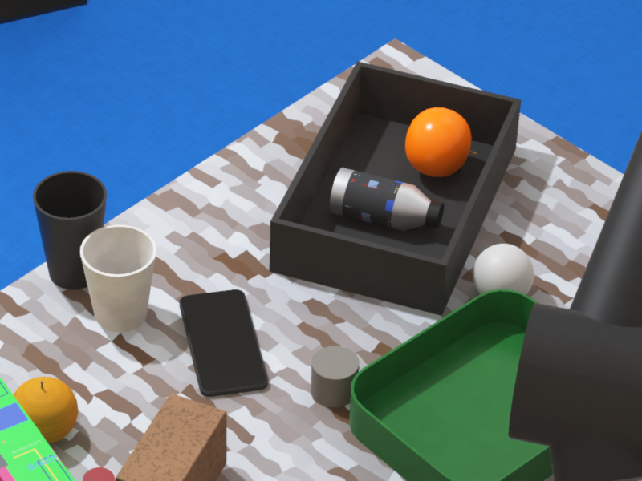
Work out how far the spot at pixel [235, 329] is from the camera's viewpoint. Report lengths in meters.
Roughly 2.61 m

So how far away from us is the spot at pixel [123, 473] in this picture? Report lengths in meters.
Roughly 2.36 m

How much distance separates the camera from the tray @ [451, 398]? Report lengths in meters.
Roughly 2.55 m

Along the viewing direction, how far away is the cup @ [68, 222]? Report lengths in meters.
Roughly 2.58 m

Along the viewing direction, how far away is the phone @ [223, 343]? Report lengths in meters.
Roughly 2.59 m

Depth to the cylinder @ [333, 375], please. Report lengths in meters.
Roughly 2.52 m

